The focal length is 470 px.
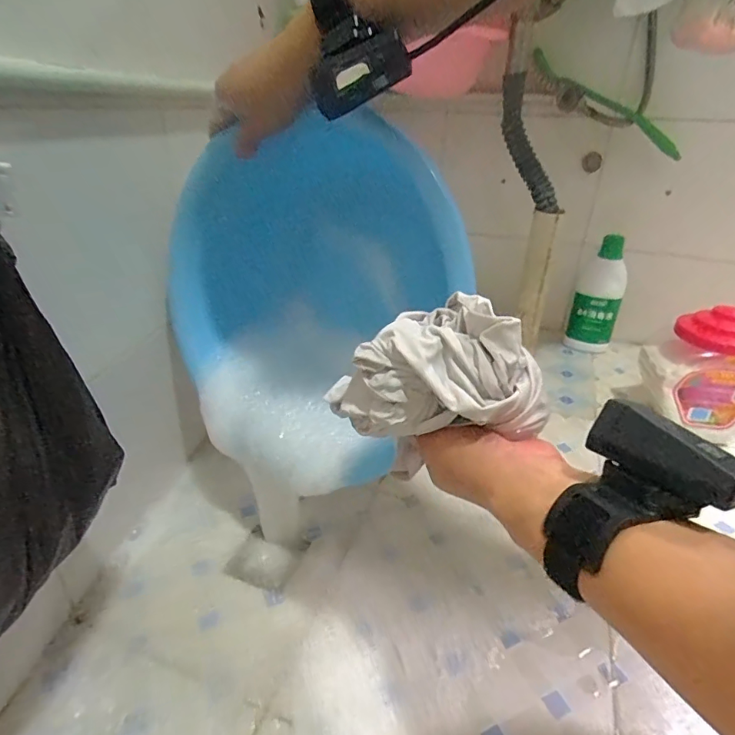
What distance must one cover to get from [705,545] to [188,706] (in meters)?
0.447

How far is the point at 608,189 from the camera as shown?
966 mm

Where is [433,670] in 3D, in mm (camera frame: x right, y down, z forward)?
(64, 294, 461)

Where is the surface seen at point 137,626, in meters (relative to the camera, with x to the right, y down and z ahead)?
(-0.239, 0.269, 0.493)

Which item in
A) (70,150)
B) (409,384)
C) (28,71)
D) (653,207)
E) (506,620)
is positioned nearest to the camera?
(409,384)

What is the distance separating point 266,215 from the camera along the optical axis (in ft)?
1.777

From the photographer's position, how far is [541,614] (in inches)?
20.12

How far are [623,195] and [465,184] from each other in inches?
12.41

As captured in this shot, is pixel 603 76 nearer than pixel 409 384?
No

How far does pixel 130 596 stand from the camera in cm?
51.9

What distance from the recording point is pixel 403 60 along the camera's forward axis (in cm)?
32.4

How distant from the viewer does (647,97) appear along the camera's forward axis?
0.858 metres

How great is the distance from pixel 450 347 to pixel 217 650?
1.310ft

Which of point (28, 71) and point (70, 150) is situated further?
point (70, 150)

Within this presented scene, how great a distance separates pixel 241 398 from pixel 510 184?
2.655 ft

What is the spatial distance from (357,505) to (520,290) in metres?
0.493

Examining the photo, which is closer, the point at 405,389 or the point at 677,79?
the point at 405,389

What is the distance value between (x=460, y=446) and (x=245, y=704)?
0.333m

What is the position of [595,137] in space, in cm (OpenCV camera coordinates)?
(45.4, -45.9, 94.5)

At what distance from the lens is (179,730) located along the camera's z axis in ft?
1.351

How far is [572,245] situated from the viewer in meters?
1.034

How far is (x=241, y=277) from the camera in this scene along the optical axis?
59.1 cm

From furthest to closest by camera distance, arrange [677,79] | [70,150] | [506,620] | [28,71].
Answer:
[677,79]
[506,620]
[70,150]
[28,71]
